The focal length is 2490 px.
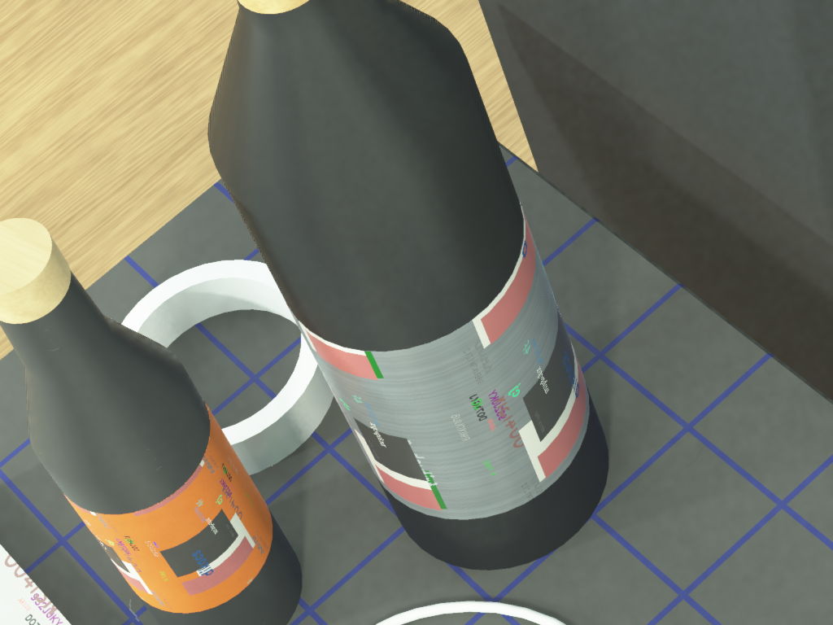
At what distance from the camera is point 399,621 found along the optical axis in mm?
951

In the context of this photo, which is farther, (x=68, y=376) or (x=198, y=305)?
(x=198, y=305)

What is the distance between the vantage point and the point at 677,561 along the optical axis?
3.083 feet

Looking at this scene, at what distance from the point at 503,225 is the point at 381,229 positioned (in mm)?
59

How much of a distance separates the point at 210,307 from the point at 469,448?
20.8 centimetres

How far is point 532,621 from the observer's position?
0.939 meters

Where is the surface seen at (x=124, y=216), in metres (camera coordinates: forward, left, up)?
(1.925, 0.226, 0.074)

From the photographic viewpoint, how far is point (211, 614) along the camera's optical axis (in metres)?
0.936

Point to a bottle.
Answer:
(140, 451)

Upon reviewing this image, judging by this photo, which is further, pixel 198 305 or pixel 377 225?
pixel 198 305

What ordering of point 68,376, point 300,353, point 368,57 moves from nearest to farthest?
1. point 368,57
2. point 68,376
3. point 300,353

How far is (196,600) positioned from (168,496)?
6.8 cm

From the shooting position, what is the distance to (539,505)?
93.0 cm

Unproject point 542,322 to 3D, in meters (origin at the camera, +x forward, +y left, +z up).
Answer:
(0.873, -0.044, -0.004)

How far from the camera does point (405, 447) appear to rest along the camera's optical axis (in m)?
0.889

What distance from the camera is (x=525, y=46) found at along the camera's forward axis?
1.163 meters

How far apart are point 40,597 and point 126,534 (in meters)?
0.103

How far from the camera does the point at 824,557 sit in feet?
3.035
